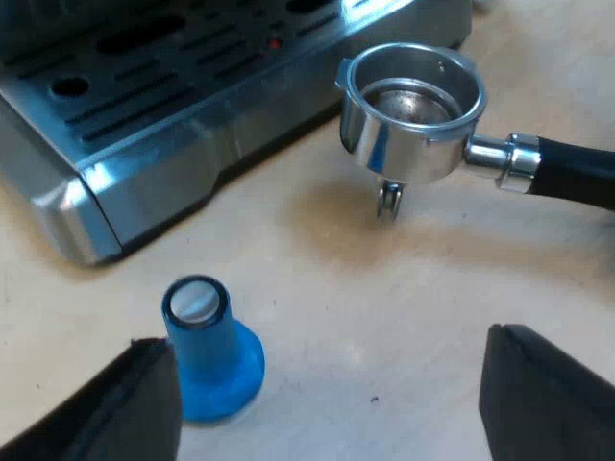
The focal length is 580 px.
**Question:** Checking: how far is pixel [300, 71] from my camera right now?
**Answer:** That's 33.4 cm.

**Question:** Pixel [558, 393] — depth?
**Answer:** 8.8 cm.

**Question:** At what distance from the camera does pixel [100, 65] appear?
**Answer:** Around 31.8 cm.

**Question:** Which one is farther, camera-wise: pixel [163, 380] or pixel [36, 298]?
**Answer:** Pixel [36, 298] lies farther out.

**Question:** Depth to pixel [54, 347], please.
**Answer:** It's roughly 27.8 cm from the lens.

